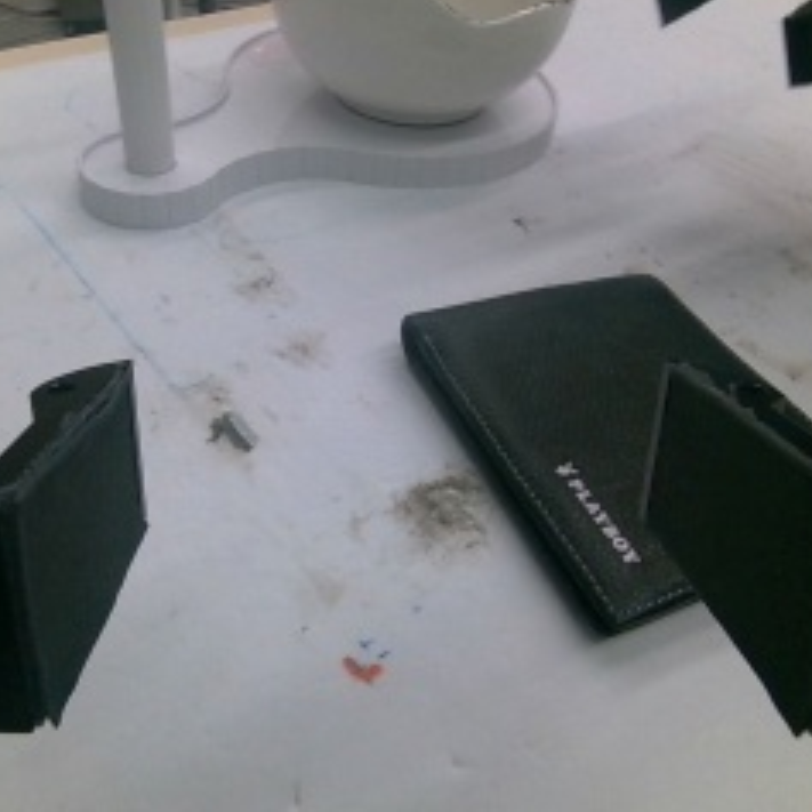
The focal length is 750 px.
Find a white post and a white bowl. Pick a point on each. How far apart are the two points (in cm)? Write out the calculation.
White post: at (145, 118), depth ≈ 28.8 cm
White bowl: at (416, 53), depth ≈ 29.8 cm
Gap in the image plane ≈ 11.1 cm
Depth gap = 29.8 − 28.8 = 1.0 cm
Distance = √(gap in the image plane² + depth gap²) = √(11.1² + 1.0²) = 11.1 cm
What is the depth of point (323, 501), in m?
0.212
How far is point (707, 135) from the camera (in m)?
0.393
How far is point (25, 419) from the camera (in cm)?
22.6
